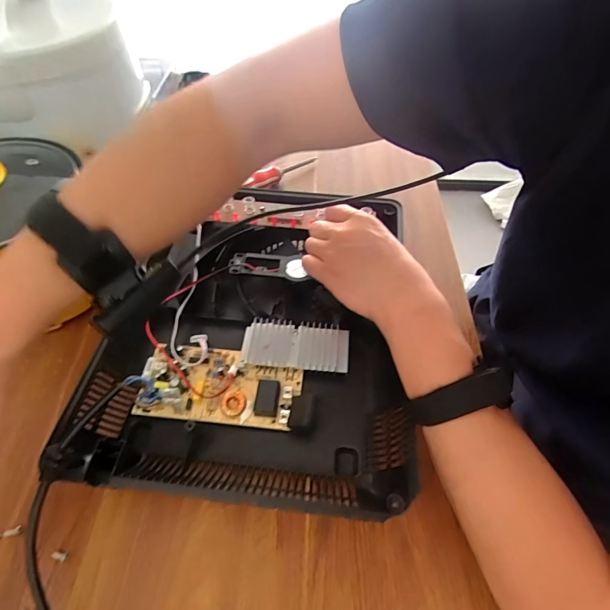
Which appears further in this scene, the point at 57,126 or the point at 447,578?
the point at 57,126

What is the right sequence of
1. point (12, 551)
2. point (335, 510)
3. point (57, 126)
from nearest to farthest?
point (335, 510) → point (12, 551) → point (57, 126)

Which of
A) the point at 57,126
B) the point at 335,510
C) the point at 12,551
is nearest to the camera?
the point at 335,510

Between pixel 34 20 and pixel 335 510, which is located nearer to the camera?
pixel 335 510

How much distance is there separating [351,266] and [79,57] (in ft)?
1.12

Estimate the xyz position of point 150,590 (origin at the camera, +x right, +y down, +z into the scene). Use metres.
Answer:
(-0.112, 0.208, 0.275)

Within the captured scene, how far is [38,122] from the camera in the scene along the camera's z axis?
40.0cm

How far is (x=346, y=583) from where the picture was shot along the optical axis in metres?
0.28

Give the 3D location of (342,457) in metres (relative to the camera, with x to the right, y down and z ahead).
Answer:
(0.032, 0.132, 0.327)

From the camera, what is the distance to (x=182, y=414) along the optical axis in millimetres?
331

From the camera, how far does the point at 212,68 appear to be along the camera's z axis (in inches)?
30.82

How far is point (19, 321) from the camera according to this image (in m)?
0.22

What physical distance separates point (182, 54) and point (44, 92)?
0.42m

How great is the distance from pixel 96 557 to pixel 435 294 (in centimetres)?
33.4

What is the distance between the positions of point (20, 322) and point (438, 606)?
13.13 inches

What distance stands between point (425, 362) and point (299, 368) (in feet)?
0.37

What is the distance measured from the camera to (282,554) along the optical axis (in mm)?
290

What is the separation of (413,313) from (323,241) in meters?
0.11

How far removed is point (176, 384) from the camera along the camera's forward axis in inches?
13.04

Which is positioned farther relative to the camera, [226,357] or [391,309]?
[226,357]

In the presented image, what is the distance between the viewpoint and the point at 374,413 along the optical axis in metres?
0.34

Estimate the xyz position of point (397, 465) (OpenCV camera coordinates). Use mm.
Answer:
(71, 124, 292)

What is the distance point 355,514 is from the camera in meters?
0.26
